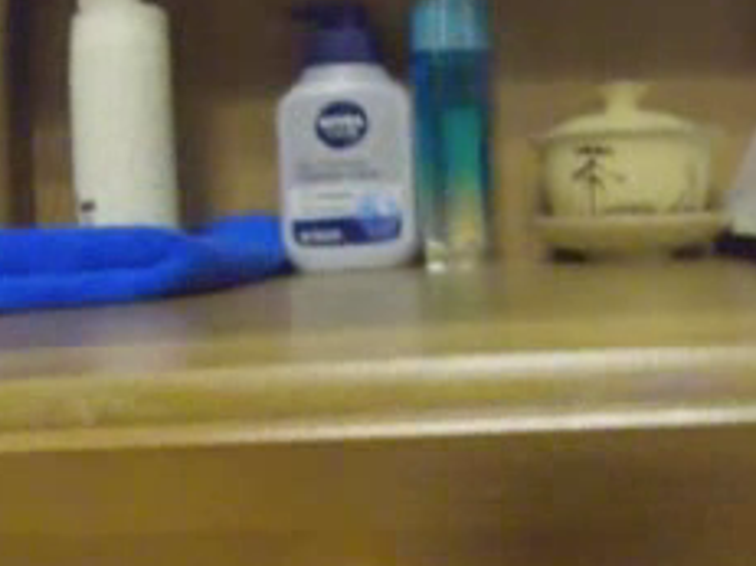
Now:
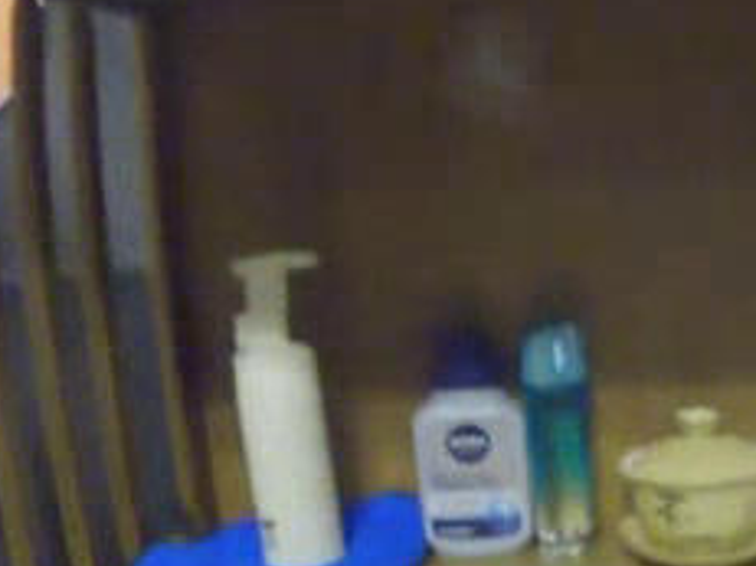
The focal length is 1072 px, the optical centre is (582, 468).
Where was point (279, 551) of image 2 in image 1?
[94, 218]
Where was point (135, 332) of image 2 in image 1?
out of view
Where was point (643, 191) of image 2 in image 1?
out of view
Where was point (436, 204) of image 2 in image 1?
out of view
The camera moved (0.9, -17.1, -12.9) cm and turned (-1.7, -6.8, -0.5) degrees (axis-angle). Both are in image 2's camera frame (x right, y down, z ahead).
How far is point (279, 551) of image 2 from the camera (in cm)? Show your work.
Match in image 1: (94, 218)
Lens distortion: too large to triangulate
Depth by eye ≈ 55.6 cm
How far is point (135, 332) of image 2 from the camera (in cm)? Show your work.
Match in image 1: out of view, so can't triangulate
Depth by eye ≈ 59.1 cm
